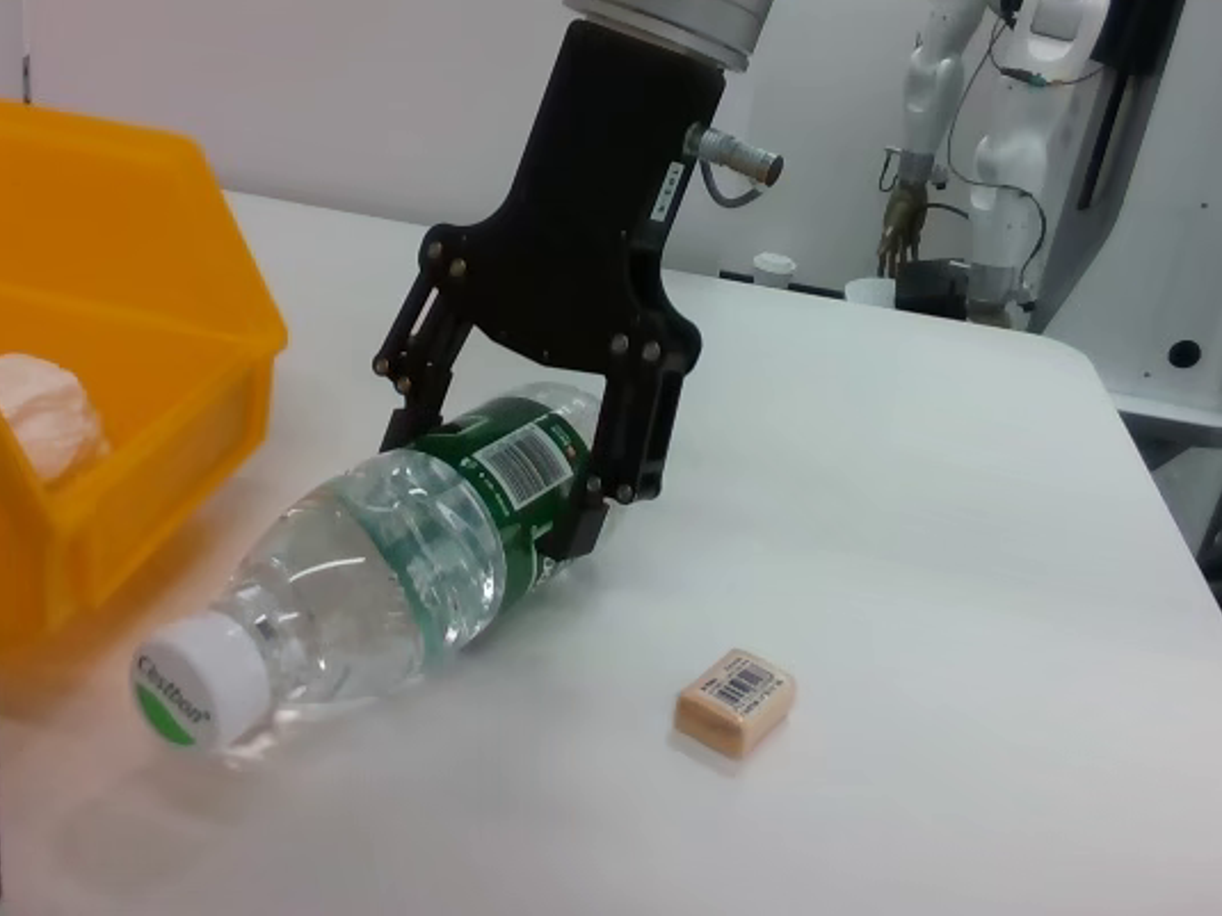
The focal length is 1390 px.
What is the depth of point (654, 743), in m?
0.387
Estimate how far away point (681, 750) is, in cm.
38.5
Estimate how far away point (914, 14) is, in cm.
245.9
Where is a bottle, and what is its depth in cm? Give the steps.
Pixel: (403, 576)
Edges: (322, 483), (436, 665)
Size in pixels = √((436 - 322)² + (665 - 483)²) = 215 px
Actual size ≈ 5.9 cm
Distance = focal length × actual size / size in pixels = 1390 × 5.9 / 215 = 38.1 cm
